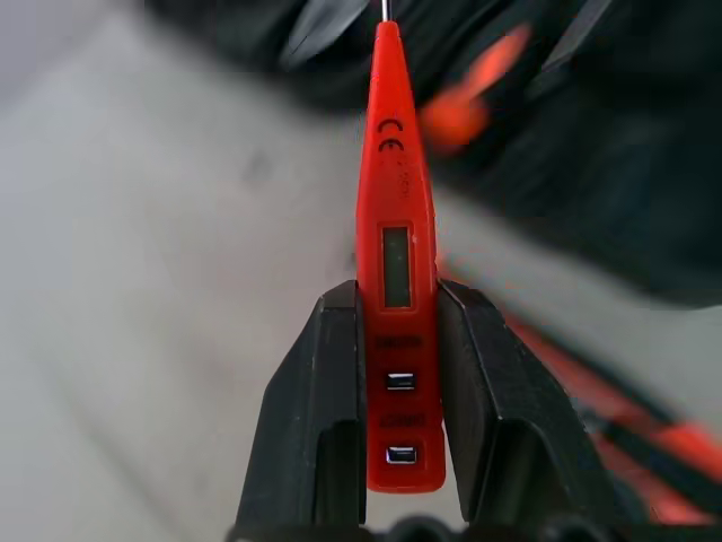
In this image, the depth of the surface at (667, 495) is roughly 11.6 cm.
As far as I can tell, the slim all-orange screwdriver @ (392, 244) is 8.7 cm from the camera.
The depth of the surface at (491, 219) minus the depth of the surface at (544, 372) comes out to 8.5 cm.
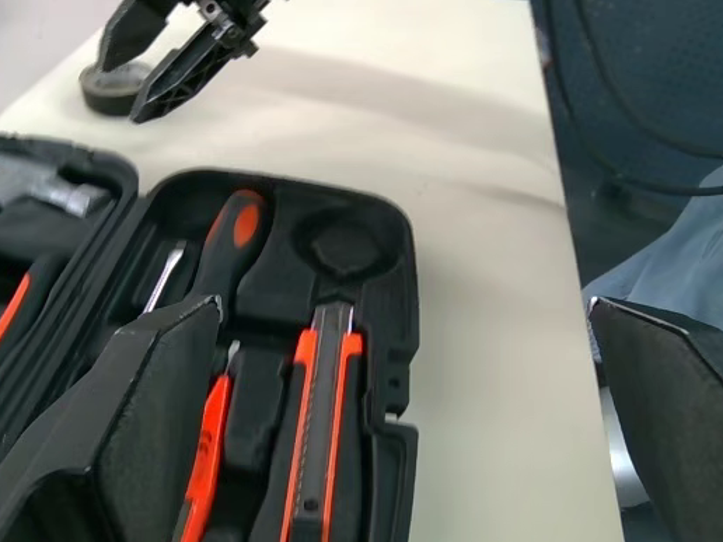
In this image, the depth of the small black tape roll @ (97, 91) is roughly 37.0 cm.
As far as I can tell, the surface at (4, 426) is 19.0 cm from the camera.
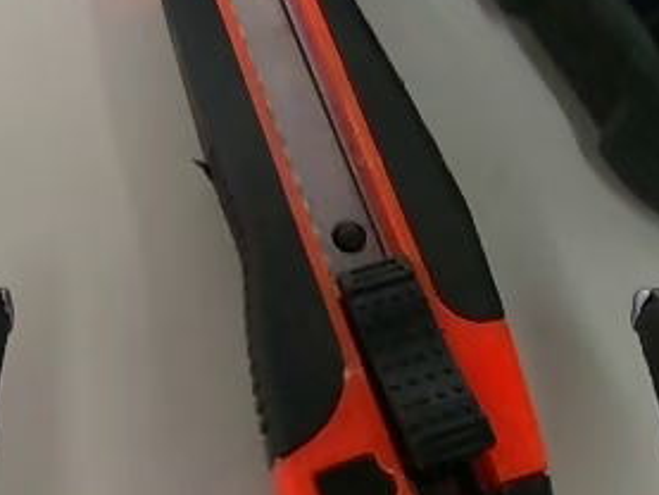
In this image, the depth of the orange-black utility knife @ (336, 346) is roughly 13.3 cm.
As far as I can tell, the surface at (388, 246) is 14.1 cm from the camera.
